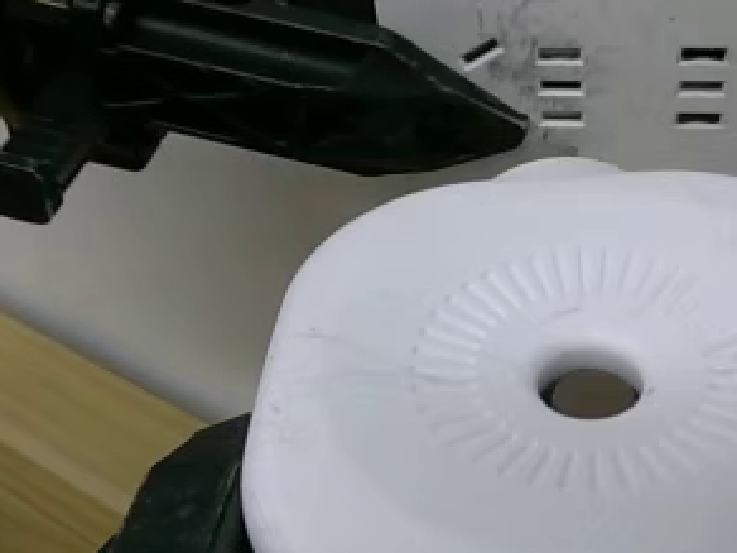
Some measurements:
Prompt: What distance separates the mosquito repellent heater located at 599,481 from the camera in centimetres?
Response: 6.9cm

Prompt: What distance separates the spot at 624,225 from the camera in centimetres?
Response: 9.1cm

Prompt: What distance separates the spot at 498,246 from the camera in centimetres?
Response: 9.3cm

Prompt: What distance separates the spot at 495,549 from the camera in centimetres?
Response: 6.6cm

Prompt: What distance separates the spot at 387,31 from the camera in centimetres?
Response: 17.9cm

Prompt: What distance separates the spot at 34,369 from the camera in centimetres?
Response: 49.8cm

Prompt: Which has the lower depth value, the spot at 367,89 or the spot at 498,526?
Response: the spot at 498,526

